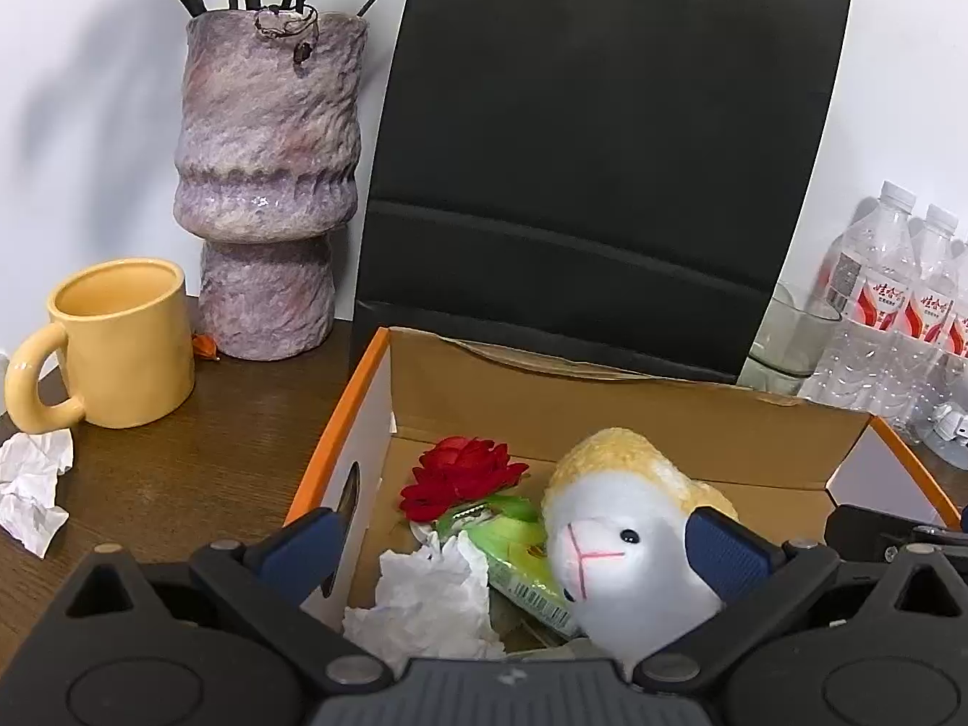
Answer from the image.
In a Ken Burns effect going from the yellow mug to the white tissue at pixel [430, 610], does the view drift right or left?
right

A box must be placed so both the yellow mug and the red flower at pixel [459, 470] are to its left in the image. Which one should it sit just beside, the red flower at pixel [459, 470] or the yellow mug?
the red flower

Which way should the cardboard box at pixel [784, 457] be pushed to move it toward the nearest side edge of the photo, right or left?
right

